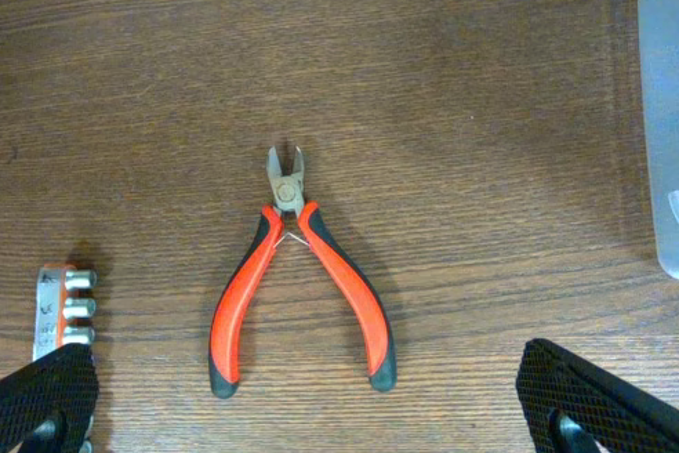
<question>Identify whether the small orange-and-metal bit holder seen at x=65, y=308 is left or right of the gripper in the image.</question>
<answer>left</answer>
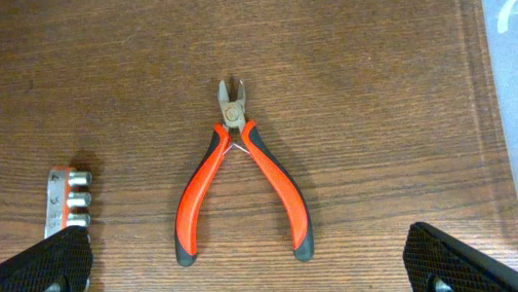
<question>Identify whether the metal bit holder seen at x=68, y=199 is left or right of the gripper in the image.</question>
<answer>left</answer>
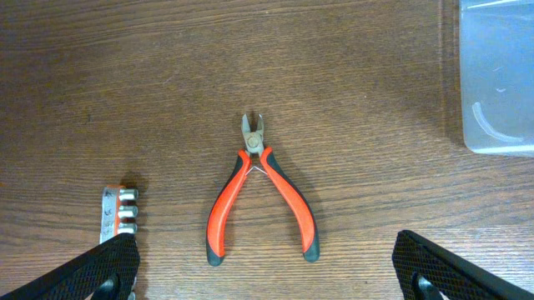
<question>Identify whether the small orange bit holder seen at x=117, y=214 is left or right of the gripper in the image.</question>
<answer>left</answer>
